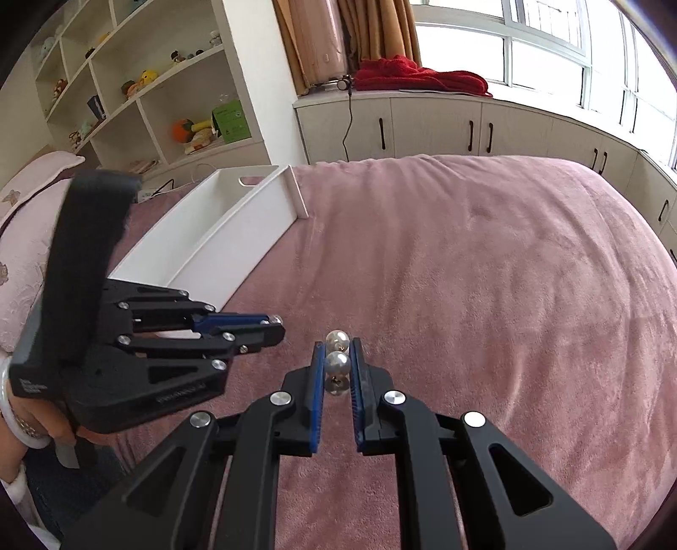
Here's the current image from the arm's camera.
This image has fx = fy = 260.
1. Report the point-to-point distance between the point at [510, 370] and the point at [477, 321]. I need it in centimetres. A rough figure will do. Write numbers in words.
six centimetres
2. Report the point-to-point distance between the point at [362, 167] and the point at [196, 289]. I need it in centimetres. A rough figure will do. Write numbers in words.
thirty-nine centimetres
3. Report the point-to-point distance between the point at [350, 84] and the point at [450, 140]. I need it in centimetres. A rough figure will do. Write numbers in words.
forty-seven centimetres
4. From the camera, how far is the point at [152, 108], in centimetres? A rough figure will do. Write numbers in words.
fifty-three centimetres
5. How far is the point at [450, 140] from me, looking through this camera, in centimetres? A rough figure will do. Write numbers in words.
eighty-three centimetres
